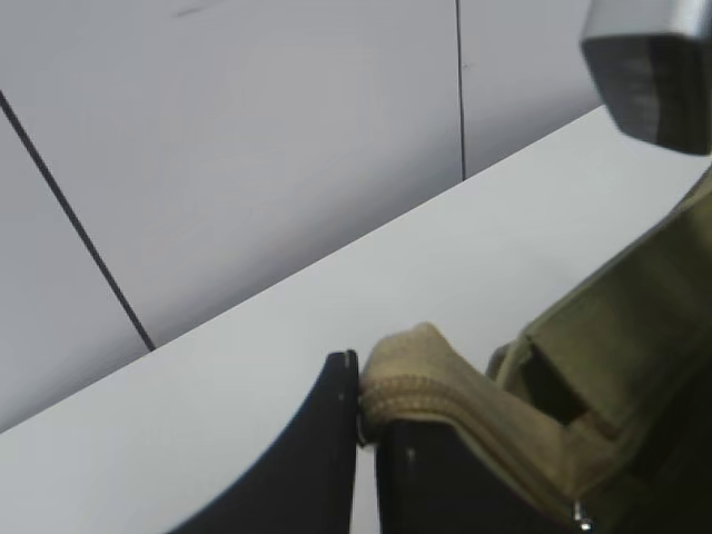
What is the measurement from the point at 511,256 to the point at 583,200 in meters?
0.104

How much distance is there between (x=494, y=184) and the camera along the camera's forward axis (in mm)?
552

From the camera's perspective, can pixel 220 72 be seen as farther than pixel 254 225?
No

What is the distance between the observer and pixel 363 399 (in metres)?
0.096

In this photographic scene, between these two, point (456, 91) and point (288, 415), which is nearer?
point (288, 415)

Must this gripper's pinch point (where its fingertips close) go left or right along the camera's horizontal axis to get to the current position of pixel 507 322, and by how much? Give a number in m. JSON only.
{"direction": "right", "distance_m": 0.111}

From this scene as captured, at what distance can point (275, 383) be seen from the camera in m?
0.401

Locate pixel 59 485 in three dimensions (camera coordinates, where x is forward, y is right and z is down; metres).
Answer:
(0.360, -0.196, 0.153)

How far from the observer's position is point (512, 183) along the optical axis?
1.797ft

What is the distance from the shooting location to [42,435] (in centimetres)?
39.1

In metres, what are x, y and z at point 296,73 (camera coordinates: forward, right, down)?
(0.443, -0.051, -0.144)

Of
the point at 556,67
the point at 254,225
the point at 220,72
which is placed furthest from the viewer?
the point at 556,67

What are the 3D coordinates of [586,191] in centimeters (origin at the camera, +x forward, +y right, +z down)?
(52.2, 21.6, -5.7)

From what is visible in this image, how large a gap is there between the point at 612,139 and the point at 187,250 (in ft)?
1.468

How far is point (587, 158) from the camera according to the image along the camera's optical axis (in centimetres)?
56.3

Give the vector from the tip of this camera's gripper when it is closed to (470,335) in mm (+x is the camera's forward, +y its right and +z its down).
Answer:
(291, 81, 31)

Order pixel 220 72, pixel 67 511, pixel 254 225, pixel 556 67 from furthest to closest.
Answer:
pixel 556 67 > pixel 254 225 > pixel 220 72 > pixel 67 511

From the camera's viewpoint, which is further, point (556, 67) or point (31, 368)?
point (556, 67)

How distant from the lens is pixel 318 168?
50.2 cm

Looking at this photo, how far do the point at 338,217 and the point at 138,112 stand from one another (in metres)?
0.216

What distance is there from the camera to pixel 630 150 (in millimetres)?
564

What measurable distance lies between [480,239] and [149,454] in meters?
0.314

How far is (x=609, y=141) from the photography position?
581 millimetres

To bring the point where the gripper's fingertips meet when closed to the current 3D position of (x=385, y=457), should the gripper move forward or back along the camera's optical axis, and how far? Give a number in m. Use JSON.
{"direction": "back", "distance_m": 0.039}

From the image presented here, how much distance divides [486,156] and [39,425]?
497 mm

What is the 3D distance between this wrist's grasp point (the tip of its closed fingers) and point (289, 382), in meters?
0.292

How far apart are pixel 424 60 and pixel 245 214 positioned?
0.714 feet
